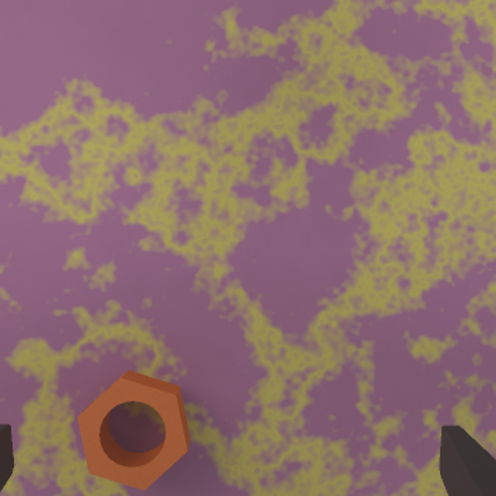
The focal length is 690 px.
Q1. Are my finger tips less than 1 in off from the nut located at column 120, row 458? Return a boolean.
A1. false

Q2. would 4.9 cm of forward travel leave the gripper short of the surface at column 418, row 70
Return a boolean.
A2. true

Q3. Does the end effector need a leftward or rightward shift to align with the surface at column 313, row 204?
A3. Looks like right.

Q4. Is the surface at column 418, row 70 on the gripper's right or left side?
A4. Hmm, right.

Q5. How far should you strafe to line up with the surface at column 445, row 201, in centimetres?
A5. About 5.9 cm to the right.

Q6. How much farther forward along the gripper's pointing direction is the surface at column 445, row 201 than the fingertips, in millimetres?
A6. 66 mm more.

